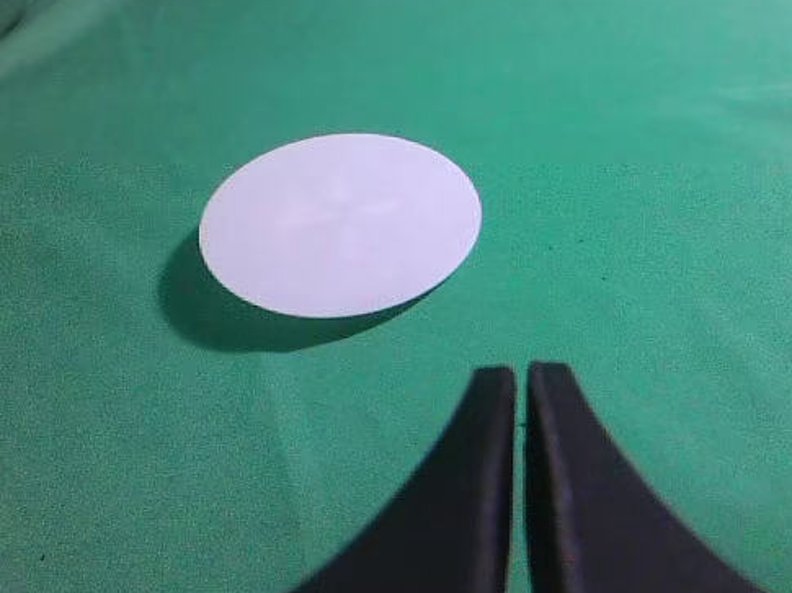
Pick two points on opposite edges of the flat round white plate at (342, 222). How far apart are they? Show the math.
Physical size ≈ 12.0 cm
Edges: (200, 226), (480, 226)
Size in pixels = 480 − 200 = 280 px
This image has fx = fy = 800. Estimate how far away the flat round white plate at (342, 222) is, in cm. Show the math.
Distance from the camera = focal length × physical size ÷ size in pixels = 800 × 12.0 ÷ 280 = 34.3 cm
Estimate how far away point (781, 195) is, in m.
0.338
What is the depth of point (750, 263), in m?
0.310
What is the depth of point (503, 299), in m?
0.311
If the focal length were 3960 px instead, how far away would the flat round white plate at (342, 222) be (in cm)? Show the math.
Distance from the camera = focal length × physical size ÷ size in pixels = 3960 × 12.0 ÷ 280 = 169.7 cm
